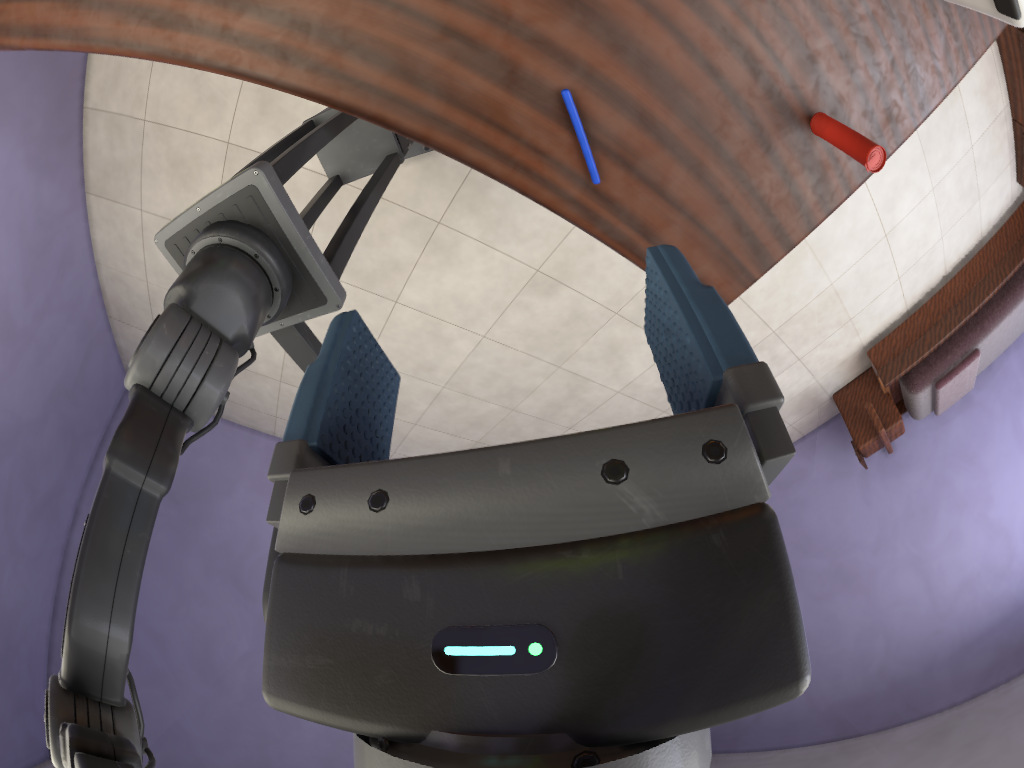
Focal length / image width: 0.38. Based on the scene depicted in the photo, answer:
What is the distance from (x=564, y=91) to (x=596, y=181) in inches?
4.83

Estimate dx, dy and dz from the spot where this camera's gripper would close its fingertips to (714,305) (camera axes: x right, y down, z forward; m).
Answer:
(0.052, 0.003, -0.042)

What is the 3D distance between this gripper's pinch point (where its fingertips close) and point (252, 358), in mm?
327

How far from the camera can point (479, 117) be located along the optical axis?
370mm

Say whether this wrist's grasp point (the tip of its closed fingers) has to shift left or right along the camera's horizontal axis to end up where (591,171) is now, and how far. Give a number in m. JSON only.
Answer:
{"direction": "right", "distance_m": 0.098}

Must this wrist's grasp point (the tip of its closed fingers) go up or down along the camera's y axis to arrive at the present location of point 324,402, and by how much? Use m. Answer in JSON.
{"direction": "down", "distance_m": 0.027}

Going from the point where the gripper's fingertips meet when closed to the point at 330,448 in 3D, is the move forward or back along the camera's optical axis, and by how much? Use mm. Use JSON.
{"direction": "back", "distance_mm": 34}

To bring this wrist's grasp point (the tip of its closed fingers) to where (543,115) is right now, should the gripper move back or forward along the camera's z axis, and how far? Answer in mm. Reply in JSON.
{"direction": "forward", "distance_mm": 240}

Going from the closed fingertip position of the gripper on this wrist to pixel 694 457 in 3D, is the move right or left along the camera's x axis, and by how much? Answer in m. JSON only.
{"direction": "right", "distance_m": 0.032}

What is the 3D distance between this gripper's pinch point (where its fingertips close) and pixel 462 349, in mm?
1673

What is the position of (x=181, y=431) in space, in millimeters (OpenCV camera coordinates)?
(-261, 38, 229)

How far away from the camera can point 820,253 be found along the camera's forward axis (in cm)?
132.4

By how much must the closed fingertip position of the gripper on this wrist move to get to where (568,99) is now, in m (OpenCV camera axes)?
(0.064, -0.291, 0.217)

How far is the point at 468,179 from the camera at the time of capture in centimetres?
114.2

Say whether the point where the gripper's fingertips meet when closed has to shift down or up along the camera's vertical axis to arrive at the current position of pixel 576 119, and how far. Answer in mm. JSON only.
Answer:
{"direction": "up", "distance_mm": 276}

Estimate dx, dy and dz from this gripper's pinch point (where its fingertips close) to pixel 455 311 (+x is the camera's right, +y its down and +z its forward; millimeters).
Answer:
(-234, -280, 1468)

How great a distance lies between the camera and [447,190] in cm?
116.9

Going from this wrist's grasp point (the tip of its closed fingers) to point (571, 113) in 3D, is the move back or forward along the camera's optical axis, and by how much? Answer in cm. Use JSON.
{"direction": "forward", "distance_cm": 23.1}
